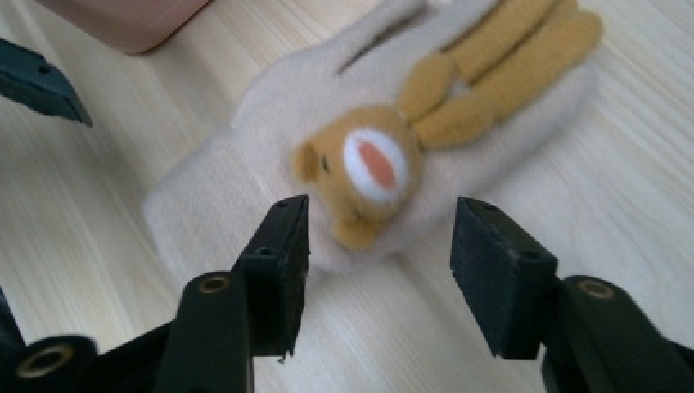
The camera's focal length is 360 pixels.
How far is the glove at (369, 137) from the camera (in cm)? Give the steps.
Actual size ≈ 16.2 cm
Endpoints: (161, 255), (503, 62)
Size in the image = √((503 − 161)² + (255 − 62)²) = 393 px
Depth = focal length × actual size ÷ size in the image = 360 × 16.2 ÷ 393 = 14.8 cm
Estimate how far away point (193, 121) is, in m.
0.19
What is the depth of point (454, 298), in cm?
15.1
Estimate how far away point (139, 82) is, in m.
0.21
